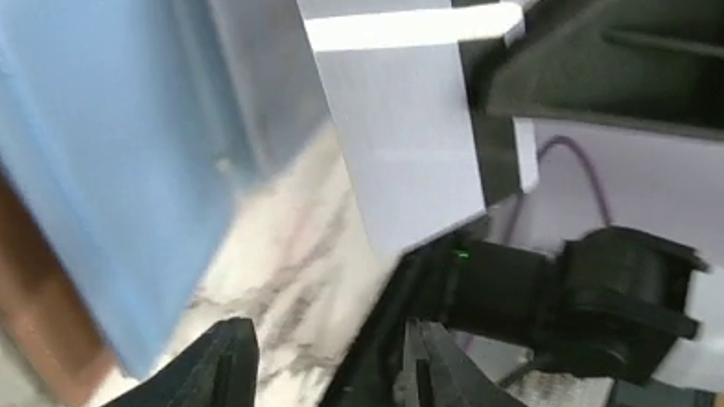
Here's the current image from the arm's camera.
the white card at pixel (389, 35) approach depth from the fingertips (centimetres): 6.6
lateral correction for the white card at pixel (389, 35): right
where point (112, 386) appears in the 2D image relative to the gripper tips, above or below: below
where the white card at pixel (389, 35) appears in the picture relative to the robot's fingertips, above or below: above
